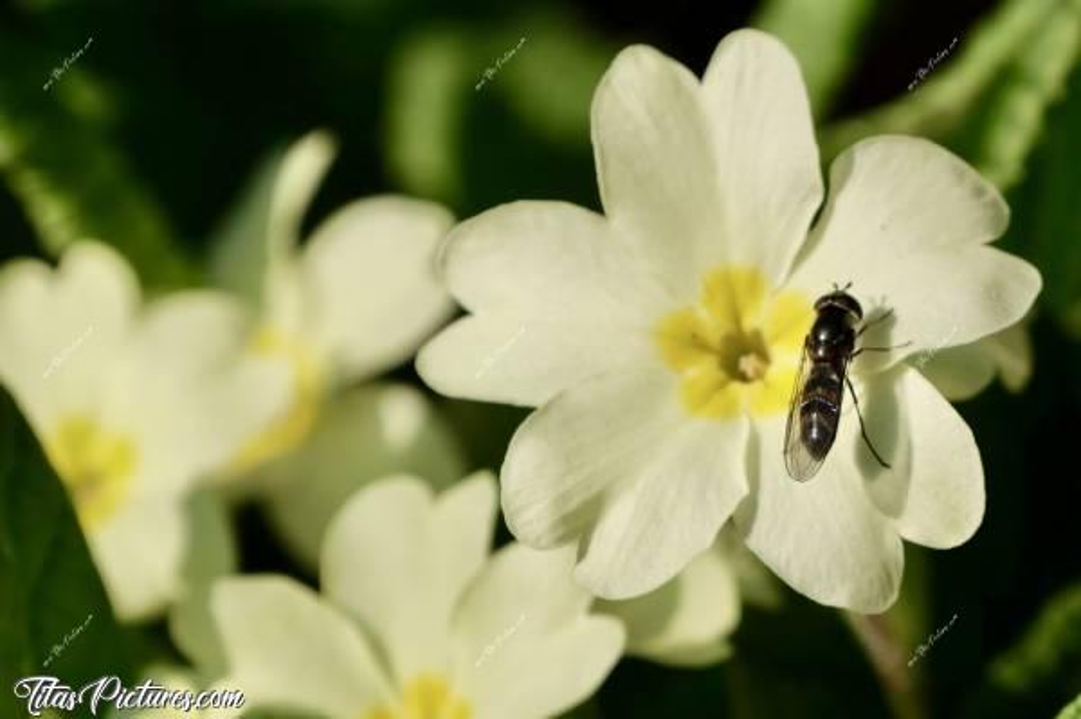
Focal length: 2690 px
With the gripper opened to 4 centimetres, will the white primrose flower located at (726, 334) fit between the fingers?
Yes.

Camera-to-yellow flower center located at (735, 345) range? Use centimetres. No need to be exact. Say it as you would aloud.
Thirteen centimetres.

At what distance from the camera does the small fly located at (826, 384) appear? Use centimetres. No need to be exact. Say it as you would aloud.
Twelve centimetres.

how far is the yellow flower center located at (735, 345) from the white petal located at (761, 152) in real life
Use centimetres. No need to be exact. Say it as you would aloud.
One centimetre.

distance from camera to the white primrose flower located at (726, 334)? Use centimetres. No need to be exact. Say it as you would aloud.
Thirteen centimetres.

